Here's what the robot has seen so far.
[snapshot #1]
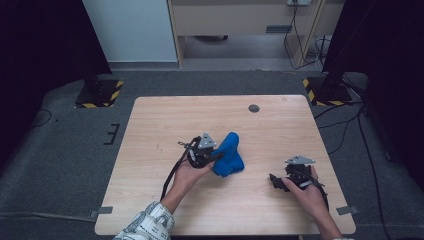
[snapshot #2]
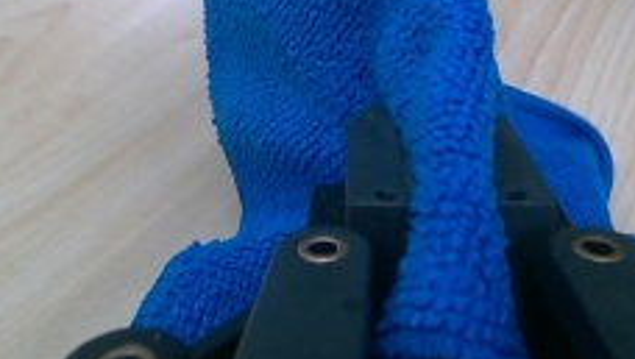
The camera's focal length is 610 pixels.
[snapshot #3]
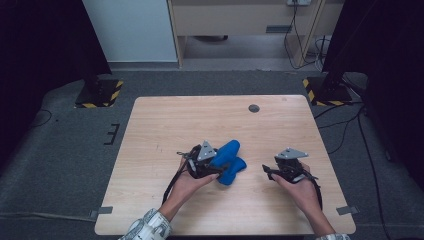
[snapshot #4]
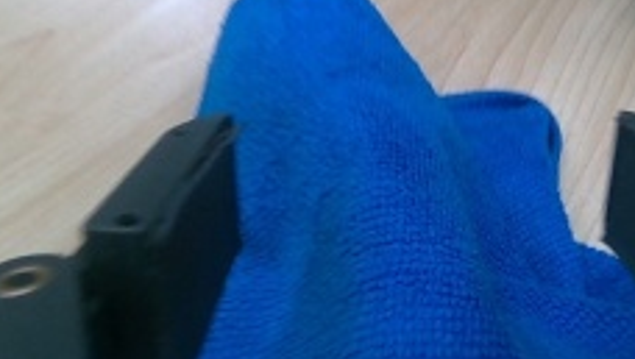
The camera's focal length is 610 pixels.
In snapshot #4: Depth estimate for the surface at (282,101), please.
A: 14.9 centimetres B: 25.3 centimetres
A

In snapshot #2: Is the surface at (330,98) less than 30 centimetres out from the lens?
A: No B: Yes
B

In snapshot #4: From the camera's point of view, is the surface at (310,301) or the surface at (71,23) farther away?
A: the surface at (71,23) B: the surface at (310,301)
A

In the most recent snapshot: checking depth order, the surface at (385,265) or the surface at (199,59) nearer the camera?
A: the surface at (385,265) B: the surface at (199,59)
A

